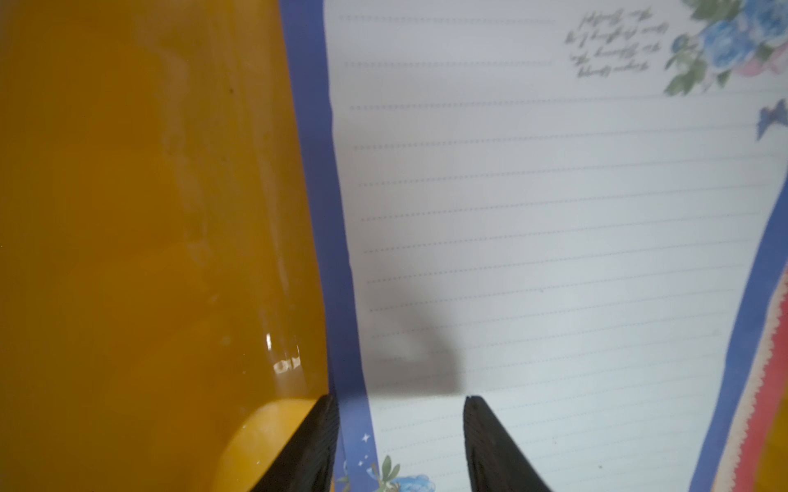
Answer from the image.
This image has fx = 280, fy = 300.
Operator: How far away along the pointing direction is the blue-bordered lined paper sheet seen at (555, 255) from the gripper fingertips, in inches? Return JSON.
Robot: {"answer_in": 0.8}
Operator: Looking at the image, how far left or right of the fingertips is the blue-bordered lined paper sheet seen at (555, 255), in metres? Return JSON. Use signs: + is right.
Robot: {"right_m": 0.053}
